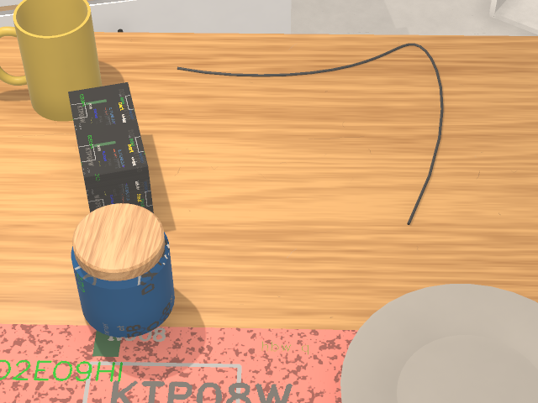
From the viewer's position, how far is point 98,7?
1.683 metres

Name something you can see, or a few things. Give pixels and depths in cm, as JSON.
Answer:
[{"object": "box", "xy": [110, 147], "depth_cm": 107.2}]

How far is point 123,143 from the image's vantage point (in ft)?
3.525

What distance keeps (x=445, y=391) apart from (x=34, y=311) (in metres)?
0.379

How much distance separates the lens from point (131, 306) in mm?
974

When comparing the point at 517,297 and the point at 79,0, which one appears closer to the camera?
the point at 517,297

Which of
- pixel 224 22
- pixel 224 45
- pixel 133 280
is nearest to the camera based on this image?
pixel 133 280

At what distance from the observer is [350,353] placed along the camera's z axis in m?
0.981

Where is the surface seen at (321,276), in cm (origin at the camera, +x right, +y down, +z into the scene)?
(5.0, 7.1, 106.1)

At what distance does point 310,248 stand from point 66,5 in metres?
0.370

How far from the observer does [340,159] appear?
116.6 cm

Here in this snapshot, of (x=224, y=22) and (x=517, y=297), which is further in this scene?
(x=224, y=22)

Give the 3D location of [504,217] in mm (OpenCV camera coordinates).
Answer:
(233, 15, 1111)

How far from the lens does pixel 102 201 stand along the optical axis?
107.5cm

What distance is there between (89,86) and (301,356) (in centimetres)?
38.8

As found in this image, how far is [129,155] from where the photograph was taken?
106.4 cm

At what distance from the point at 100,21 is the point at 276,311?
0.809m

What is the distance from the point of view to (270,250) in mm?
1083
